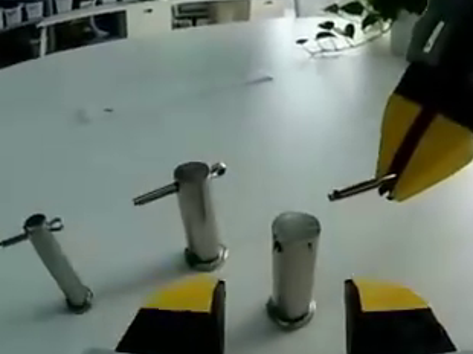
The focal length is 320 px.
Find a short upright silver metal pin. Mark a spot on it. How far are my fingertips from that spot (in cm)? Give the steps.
Where the fingertips would meet: pixel (286, 291), depth ≈ 11.6 cm
Short upright silver metal pin: pixel (295, 261), depth ≈ 12.7 cm
Forward = object depth − fingertip depth = 12.7 − 11.6 = 1.1 cm
Right of the fingertips ≈ 0.4 cm
Down from the fingertips ≈ -0.9 cm
Total distance = √(forward² + right² + down²) = √(1.1² + 0.4² + (-0.9)²) = 1.5 cm
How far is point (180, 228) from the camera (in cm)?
21.2
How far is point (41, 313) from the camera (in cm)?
13.2
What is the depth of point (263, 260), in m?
0.190
